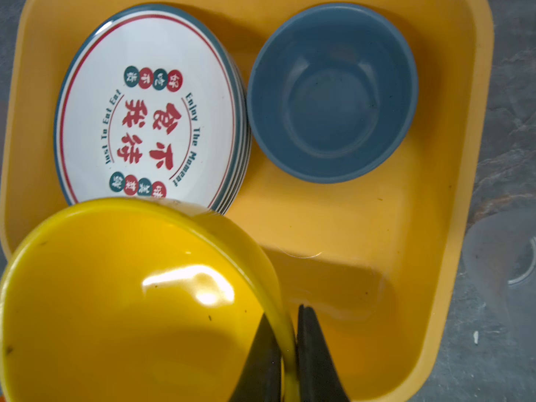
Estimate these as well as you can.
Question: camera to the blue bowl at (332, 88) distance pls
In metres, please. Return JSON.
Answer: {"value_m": 0.196}

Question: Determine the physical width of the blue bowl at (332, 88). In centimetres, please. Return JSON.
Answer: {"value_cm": 11.4}

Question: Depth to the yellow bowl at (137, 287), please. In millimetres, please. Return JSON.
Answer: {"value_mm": 119}

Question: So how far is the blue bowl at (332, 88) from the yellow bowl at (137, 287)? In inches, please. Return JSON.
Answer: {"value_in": 6.9}

